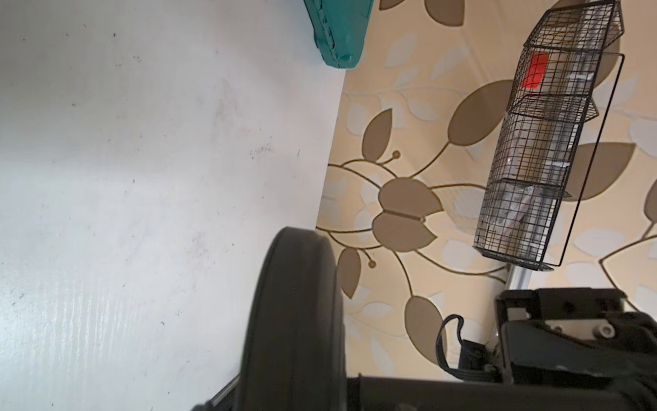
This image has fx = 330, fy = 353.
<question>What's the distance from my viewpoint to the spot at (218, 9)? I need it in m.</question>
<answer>0.290</answer>
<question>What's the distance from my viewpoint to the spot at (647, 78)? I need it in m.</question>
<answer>0.635</answer>
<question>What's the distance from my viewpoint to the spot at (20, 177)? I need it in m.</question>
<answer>0.161</answer>
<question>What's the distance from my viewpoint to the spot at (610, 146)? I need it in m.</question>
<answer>0.646</answer>
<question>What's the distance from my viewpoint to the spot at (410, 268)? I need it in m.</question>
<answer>0.737</answer>
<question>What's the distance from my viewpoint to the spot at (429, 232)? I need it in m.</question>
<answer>0.728</answer>
